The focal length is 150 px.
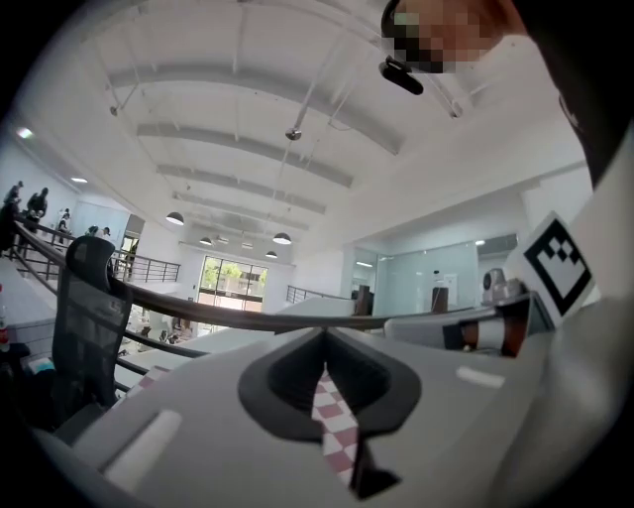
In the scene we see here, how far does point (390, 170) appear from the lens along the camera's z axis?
8.069 ft

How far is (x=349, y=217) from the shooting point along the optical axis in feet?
11.529

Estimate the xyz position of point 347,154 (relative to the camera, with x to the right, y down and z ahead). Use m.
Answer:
(0.521, -2.004, 2.676)

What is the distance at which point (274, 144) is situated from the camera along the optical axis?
2.600m

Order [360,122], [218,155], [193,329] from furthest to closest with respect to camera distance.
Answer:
1. [193,329]
2. [218,155]
3. [360,122]

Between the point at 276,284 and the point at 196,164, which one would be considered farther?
the point at 276,284

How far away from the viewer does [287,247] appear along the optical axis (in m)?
5.994

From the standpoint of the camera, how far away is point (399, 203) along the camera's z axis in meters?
2.196

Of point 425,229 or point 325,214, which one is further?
point 325,214

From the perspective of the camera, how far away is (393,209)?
2.296 meters

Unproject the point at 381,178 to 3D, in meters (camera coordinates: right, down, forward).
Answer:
(1.195, -1.493, 2.660)

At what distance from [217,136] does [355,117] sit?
2692 mm

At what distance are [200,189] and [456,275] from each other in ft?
23.385

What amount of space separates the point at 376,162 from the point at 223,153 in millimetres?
3374

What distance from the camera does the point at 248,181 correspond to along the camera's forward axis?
12.036 feet

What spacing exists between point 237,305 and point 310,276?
10.333 feet

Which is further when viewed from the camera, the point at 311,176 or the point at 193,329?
the point at 193,329

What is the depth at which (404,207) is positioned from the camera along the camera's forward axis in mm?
2100

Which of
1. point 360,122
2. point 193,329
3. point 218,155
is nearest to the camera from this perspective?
point 360,122

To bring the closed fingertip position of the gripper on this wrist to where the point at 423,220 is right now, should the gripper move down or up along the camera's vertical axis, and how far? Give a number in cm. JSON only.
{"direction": "up", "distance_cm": 53.9}

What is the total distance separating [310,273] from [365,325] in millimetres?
4389

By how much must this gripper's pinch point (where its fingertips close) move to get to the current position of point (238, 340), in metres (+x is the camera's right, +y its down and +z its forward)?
(-1.047, 1.039, 1.468)

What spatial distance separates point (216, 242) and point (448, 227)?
7406 millimetres

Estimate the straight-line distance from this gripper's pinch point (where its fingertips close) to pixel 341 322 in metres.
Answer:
0.727

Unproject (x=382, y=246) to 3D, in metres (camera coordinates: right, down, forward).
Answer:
(1.791, -0.205, 4.175)

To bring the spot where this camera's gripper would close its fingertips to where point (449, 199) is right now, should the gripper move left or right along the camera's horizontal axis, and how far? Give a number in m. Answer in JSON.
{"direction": "right", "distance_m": 1.565}

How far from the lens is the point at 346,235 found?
11.450ft
